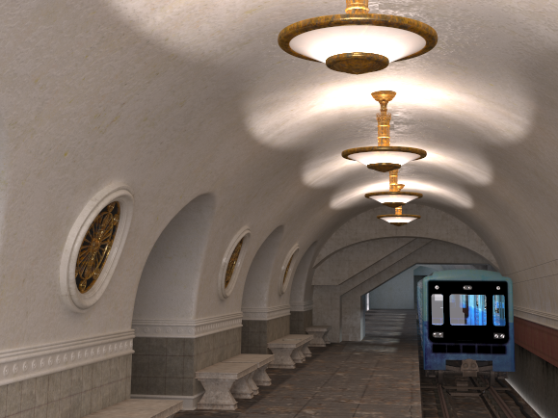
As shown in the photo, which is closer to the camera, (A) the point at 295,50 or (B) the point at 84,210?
(A) the point at 295,50

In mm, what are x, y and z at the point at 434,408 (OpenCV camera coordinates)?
(3499, 4487, 19548)

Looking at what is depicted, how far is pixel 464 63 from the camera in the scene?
828cm

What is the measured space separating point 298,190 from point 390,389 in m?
3.75

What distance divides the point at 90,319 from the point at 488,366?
50.5 feet

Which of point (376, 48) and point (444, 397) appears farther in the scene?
point (444, 397)

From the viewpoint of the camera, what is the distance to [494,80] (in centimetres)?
850

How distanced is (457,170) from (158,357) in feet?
21.6

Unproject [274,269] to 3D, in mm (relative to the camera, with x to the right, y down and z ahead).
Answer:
(-98, 1260, 18175)

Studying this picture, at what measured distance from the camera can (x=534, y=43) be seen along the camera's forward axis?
6890mm

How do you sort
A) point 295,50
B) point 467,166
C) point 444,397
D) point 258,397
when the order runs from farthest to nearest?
point 444,397 > point 467,166 > point 258,397 > point 295,50

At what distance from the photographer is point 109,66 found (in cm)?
612

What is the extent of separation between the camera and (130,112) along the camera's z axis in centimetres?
704

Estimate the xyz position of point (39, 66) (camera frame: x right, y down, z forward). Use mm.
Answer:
(-1516, -903, 5407)

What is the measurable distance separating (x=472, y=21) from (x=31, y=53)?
362 cm

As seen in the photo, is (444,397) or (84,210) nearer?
(84,210)

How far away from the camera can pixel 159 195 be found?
9084 millimetres

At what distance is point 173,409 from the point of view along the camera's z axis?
29.3 feet

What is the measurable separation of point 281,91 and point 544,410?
455 inches

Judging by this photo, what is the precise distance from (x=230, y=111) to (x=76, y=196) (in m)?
2.24

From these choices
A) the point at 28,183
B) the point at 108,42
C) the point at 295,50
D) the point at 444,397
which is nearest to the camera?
the point at 295,50

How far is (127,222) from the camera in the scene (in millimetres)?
8333

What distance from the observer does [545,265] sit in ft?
50.9
